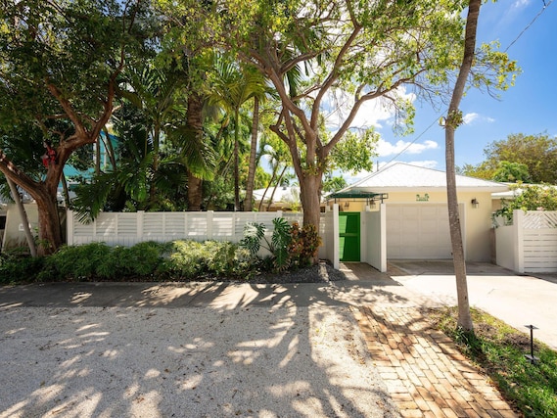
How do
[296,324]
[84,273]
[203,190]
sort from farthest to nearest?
[203,190]
[84,273]
[296,324]

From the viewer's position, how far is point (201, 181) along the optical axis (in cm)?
916

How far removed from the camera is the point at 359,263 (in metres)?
9.31

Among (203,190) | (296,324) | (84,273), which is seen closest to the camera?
(296,324)

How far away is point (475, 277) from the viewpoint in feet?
24.2

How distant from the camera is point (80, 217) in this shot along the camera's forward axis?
8117 mm

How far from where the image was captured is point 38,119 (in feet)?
24.5

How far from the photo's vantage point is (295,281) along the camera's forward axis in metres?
6.95

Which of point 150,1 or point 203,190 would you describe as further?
point 203,190

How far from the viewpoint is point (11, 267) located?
23.3ft

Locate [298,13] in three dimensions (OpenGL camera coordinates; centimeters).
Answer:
(47, 465, -673)

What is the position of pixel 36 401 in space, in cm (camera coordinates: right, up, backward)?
(-218, -174, -258)

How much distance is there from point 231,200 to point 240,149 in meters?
4.29

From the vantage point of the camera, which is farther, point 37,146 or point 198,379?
point 37,146

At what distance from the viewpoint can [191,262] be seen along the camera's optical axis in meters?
6.86

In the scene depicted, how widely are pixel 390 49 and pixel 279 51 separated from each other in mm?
2875

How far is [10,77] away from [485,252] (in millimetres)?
14528

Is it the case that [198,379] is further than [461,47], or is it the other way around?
[461,47]

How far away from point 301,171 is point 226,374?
611 centimetres

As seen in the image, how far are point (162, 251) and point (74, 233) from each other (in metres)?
2.89

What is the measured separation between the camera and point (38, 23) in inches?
242

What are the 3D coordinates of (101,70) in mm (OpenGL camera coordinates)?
(-4133, 3224, -6676)

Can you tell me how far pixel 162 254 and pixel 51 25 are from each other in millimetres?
6327
